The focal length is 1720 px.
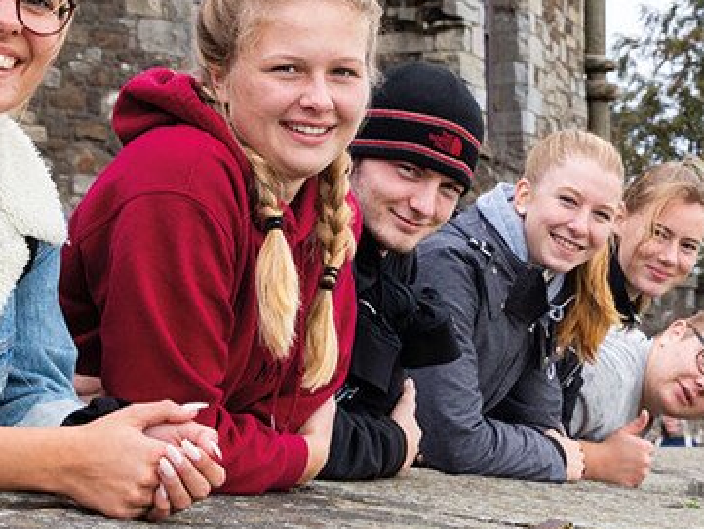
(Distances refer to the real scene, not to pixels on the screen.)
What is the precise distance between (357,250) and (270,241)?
84 centimetres

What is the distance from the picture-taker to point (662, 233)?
500 cm

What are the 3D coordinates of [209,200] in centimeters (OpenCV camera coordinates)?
(-24, -11, 295)

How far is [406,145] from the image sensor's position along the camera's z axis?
12.6ft

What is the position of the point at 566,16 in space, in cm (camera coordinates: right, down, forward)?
(198, -230, 1587)

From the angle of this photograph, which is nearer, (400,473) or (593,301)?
(400,473)

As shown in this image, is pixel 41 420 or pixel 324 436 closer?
pixel 41 420

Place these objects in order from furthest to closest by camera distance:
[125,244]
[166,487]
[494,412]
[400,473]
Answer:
[494,412], [400,473], [125,244], [166,487]

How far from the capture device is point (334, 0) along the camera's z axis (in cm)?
324

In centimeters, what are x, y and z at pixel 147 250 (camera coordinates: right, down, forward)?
(-34, -2, 294)

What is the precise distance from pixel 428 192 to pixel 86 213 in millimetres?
971

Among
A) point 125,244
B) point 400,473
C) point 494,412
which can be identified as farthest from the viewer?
point 494,412

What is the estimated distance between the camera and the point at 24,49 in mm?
2670

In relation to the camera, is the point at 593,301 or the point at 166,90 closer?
the point at 166,90

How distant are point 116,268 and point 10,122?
0.30m

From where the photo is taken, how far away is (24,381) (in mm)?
2870

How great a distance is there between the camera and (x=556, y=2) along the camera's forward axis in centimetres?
1557

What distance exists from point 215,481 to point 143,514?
136 mm

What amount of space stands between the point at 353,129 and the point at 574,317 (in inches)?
65.2

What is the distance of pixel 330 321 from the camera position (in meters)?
3.42

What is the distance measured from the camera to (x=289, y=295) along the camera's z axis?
10.3ft

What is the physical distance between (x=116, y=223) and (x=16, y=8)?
0.47 metres

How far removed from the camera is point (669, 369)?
16.9 ft
